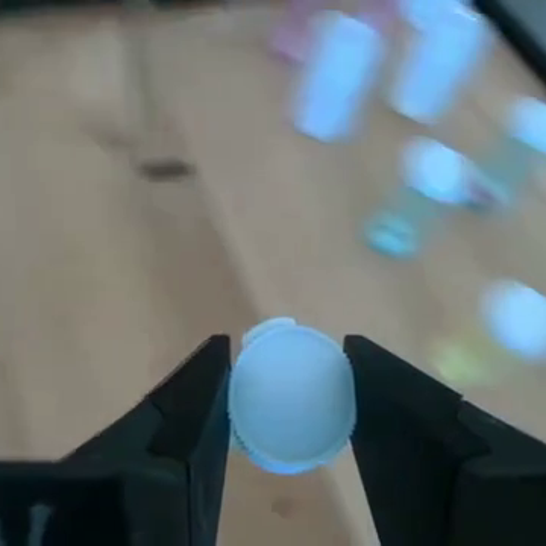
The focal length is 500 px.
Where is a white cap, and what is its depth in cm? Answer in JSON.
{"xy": [291, 379], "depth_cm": 9.5}
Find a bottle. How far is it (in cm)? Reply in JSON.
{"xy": [436, 173], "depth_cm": 21.0}
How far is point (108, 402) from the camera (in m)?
0.349
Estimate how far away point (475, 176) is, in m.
0.286
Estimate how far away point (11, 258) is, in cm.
39.1
